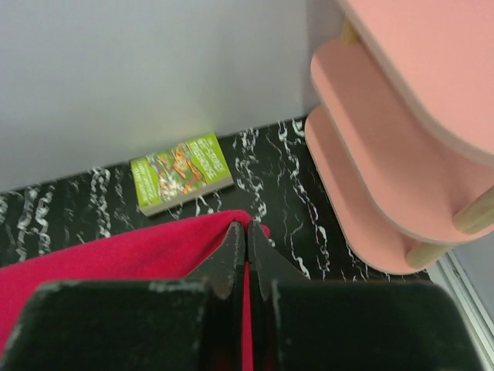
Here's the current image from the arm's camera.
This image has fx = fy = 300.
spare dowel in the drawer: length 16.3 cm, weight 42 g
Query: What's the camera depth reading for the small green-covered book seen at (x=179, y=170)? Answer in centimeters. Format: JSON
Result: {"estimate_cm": 64.5}
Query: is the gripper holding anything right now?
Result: Yes, it looks like it has a piece of red cloth between its jaws.
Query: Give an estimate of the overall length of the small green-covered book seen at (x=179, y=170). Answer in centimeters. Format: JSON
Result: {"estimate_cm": 19.8}
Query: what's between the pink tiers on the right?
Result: short round wood-coloured posts
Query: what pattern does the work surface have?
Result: It's black with white marble-like veins.
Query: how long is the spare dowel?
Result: The spare dowel is 16.3 cm long.
